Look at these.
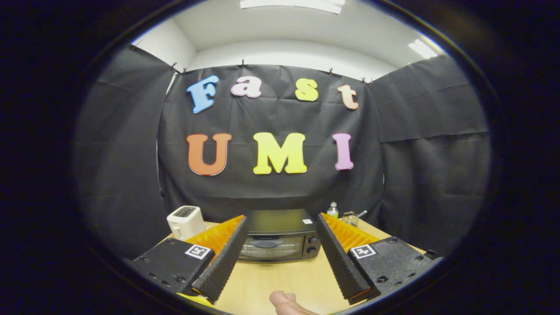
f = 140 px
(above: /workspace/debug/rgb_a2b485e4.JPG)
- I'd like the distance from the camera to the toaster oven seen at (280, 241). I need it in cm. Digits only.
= 41.2
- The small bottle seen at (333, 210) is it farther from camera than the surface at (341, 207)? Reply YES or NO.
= NO.
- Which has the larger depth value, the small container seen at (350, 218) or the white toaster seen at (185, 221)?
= small container
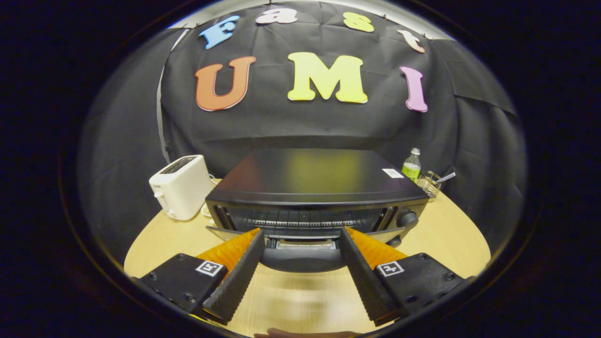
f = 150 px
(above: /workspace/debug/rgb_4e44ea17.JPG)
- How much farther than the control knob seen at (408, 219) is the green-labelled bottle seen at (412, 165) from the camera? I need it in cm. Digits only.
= 21.1
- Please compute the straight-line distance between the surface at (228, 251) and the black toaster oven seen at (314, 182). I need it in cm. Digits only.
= 16.0
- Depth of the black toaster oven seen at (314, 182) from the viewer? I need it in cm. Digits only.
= 22.6
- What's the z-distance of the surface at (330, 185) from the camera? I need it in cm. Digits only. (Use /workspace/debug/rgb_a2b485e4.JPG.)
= 94.5
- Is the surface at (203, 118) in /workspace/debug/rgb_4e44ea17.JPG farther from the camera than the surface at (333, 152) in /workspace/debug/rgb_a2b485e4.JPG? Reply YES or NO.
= NO.
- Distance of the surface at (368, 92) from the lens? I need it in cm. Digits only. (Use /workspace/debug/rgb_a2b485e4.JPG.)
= 114.3
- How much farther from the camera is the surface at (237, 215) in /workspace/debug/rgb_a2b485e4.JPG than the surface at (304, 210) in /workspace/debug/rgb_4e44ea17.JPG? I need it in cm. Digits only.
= 65.0
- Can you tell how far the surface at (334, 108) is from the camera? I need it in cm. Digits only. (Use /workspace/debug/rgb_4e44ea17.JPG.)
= 57.0
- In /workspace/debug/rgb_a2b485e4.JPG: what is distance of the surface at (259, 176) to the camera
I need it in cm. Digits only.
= 88.8
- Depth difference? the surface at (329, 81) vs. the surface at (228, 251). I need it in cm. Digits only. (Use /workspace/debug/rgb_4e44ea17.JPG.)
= 43.7
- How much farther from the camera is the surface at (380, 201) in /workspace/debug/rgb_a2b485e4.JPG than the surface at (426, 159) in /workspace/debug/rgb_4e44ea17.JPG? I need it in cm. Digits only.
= 35.6
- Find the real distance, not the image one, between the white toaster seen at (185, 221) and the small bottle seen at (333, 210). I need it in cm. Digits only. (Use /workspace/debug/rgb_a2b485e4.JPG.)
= 69.6
